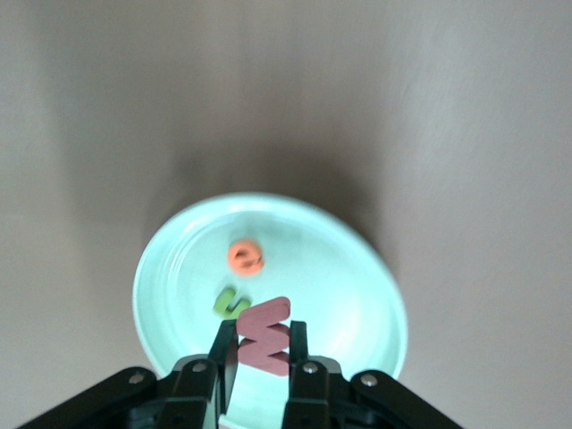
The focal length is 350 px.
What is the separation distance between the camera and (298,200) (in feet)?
0.786

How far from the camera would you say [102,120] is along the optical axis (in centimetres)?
25.0

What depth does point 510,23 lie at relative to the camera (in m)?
0.188

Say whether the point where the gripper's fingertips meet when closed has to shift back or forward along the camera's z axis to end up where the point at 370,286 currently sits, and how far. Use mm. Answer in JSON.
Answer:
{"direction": "forward", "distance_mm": 75}

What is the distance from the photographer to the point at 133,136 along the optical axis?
249 millimetres

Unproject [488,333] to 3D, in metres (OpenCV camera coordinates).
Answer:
(0.142, 0.084, 0.243)

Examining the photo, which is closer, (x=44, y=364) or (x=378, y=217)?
(x=378, y=217)

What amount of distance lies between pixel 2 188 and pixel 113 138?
0.120m

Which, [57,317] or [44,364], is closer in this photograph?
[57,317]

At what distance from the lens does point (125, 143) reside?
0.252 meters

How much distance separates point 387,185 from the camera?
22.6 cm

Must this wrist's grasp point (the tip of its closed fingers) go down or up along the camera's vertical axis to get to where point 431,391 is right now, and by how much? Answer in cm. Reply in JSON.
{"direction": "down", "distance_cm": 7.7}

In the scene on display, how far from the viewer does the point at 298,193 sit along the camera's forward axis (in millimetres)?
238

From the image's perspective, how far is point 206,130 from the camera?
23.7 centimetres

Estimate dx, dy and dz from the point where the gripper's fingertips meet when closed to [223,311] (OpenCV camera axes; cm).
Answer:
(-3.9, 1.4, 10.1)

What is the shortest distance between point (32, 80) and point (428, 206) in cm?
29.5

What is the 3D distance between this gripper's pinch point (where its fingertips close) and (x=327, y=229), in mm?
88

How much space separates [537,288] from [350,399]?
18.9 cm

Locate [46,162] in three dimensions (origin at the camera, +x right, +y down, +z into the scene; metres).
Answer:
(-0.190, -0.042, 0.269)

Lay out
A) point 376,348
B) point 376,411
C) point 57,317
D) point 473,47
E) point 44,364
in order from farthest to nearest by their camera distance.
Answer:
point 44,364, point 57,317, point 376,348, point 473,47, point 376,411

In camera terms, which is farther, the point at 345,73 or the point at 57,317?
the point at 57,317

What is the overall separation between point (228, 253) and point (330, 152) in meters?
0.101

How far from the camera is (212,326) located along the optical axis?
0.917 ft

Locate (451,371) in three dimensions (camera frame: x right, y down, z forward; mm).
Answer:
(123, 117, 258)

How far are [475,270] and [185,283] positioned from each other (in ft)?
0.692

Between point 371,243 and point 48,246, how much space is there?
0.882 feet

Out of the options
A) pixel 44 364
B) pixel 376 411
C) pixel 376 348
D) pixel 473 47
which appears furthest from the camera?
pixel 44 364
